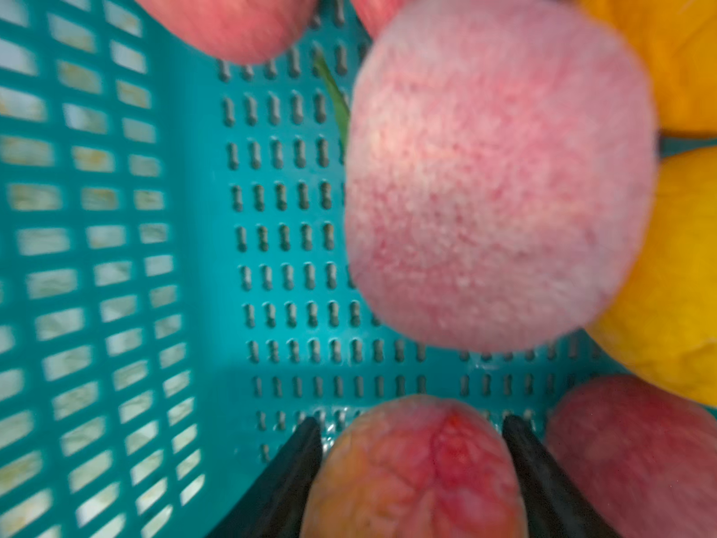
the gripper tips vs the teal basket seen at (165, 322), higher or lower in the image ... Lower.
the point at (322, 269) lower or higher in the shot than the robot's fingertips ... Higher.
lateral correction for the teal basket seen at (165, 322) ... Left: 8.5 centimetres.
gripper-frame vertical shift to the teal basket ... Up: 2.3 centimetres.
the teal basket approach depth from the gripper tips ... 2.3 centimetres.
